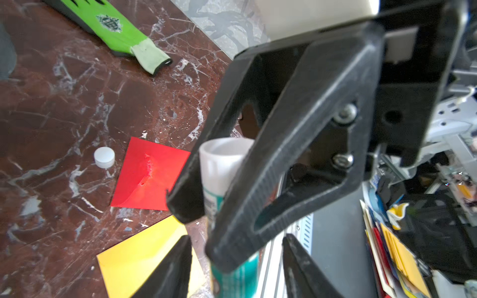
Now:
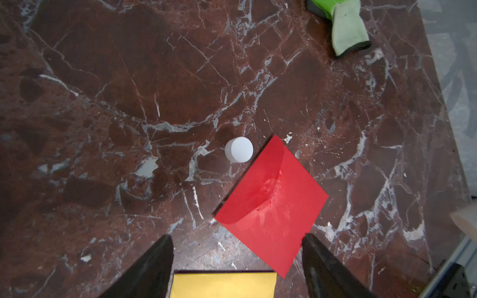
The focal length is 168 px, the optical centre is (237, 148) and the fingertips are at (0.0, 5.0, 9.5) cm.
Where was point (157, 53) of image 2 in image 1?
out of view
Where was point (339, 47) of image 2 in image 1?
[150, 69]
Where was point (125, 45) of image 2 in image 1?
out of view
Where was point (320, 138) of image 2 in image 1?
[169, 124]
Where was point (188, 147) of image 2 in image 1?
[62, 176]
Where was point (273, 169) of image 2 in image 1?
[141, 156]
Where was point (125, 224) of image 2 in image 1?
[32, 250]
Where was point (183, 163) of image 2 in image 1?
[64, 187]
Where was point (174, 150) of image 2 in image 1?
[50, 183]
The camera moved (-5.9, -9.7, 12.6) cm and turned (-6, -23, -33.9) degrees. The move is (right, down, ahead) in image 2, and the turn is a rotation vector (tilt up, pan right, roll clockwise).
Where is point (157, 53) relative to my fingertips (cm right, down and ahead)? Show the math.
In image 1: out of view, so can't triangulate
Estimated depth ≈ 16.2 cm
Right of the camera ≈ -7.7 cm
Down from the camera ≈ -8.6 cm
Offset = (right, down, depth) − fingertips = (-7.7, -8.6, 16.2) − (0.0, 5.0, 9.5) = (-7.7, -13.6, 6.7) cm
Would closing now pinch that exact spot? no
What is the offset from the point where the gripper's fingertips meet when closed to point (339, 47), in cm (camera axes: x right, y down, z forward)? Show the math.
In image 1: (150, 69)
Lens distortion: small, but non-square pixels can throw off triangulation
Estimated depth ≈ 23.3 cm
Right of the camera ≈ 14.2 cm
Down from the camera ≈ -13.2 cm
Offset = (right, down, depth) − fingertips = (14.2, -13.2, 23.3) − (0.0, 5.0, 9.5) = (14.2, -18.2, 13.8) cm
Would closing now pinch that exact spot? no
